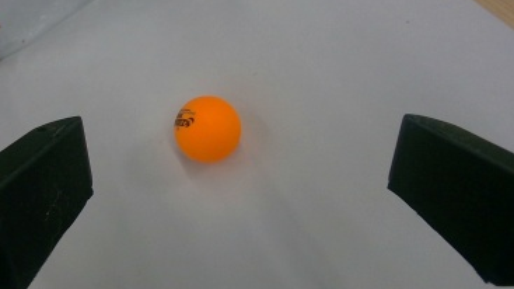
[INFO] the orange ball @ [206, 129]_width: 3.8 centimetres
